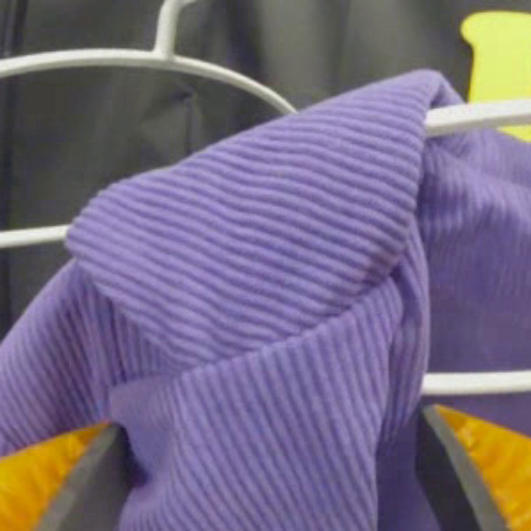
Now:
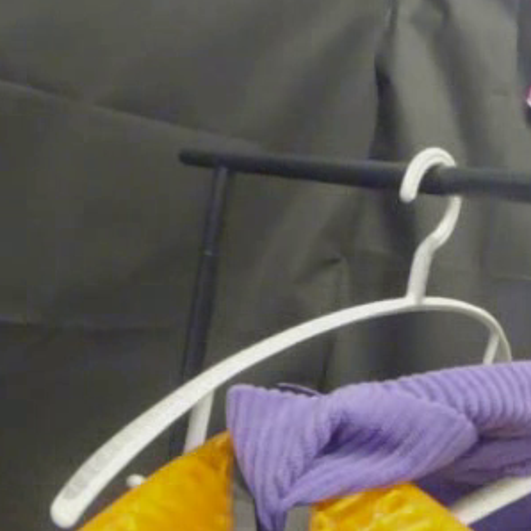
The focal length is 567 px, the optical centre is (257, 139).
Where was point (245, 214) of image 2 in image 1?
hidden
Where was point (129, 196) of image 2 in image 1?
out of view
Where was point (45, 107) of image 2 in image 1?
out of view
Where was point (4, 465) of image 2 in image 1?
out of view
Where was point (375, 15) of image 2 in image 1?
out of view
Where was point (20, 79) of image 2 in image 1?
out of view
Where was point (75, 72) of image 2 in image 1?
out of view
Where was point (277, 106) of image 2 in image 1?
out of view
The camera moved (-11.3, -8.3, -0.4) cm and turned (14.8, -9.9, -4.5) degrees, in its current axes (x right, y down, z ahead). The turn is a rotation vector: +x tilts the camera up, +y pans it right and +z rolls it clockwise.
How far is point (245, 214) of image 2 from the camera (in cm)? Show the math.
Same point in image 1: hidden, so can't triangulate
Depth ≈ 104.8 cm
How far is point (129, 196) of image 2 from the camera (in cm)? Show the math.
Same point in image 1: out of view, so can't triangulate
Depth ≈ 93.5 cm
